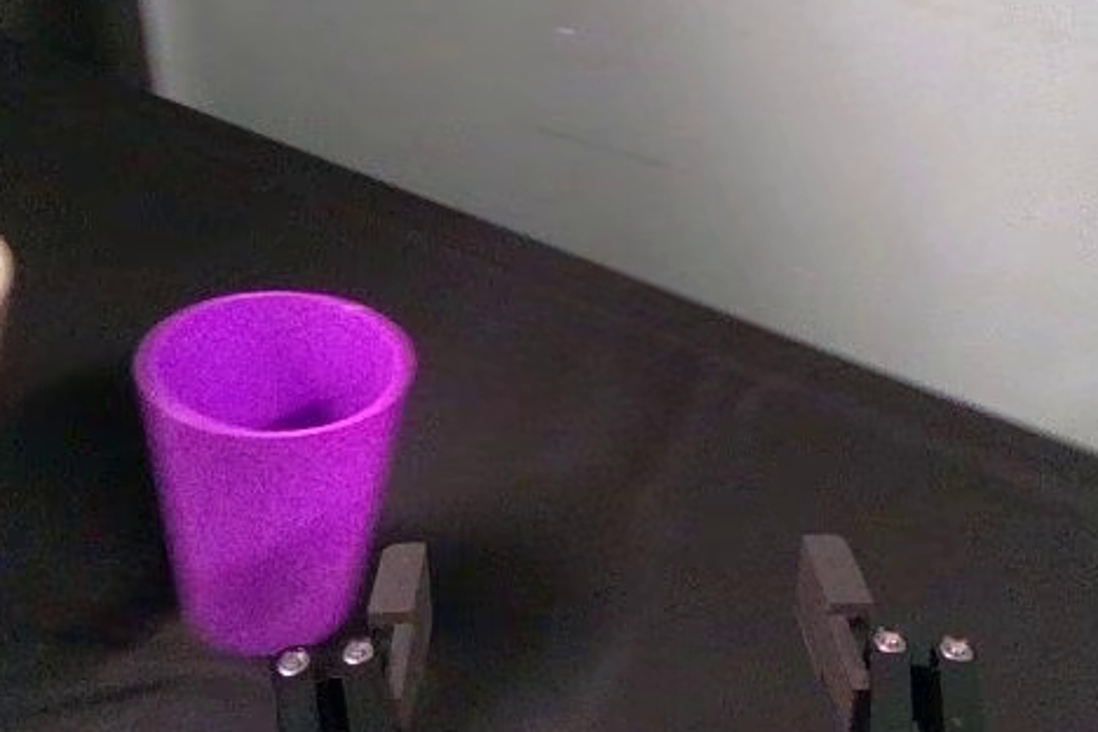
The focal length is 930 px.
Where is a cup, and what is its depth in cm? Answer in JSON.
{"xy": [273, 392], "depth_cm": 27.0}
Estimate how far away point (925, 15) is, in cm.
65.7
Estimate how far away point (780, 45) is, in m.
0.710
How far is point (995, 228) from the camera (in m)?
0.685
